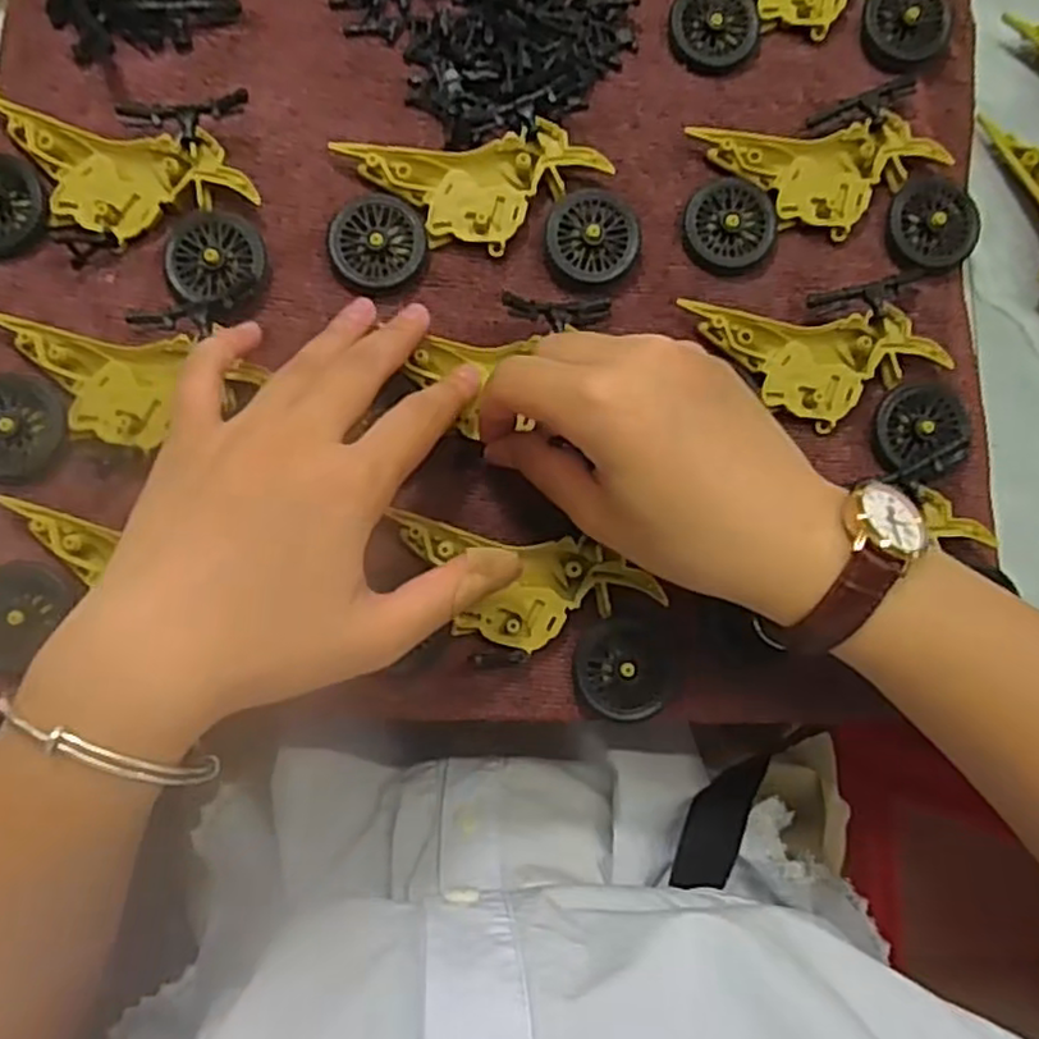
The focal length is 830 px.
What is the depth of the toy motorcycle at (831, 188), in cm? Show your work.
Edge pixels: (685, 129), (976, 243)
Real size ≈ 12.6 cm
Size in pixels = sqrt((976 - 685)^2 + (243 - 129)^2) = 313 px
Depth = focal length * real size / size in pixels = 830 * 12.6 / 313 = 33.4 cm
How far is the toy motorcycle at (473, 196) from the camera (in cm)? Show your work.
Edge pixels: (329, 143), (614, 173)
Real size ≈ 11.2 cm
Size in pixels = sqrt((614 - 329)^2 + (173 - 143)^2) = 287 px
Depth = focal length * real size / size in pixels = 830 * 11.2 / 287 = 32.4 cm
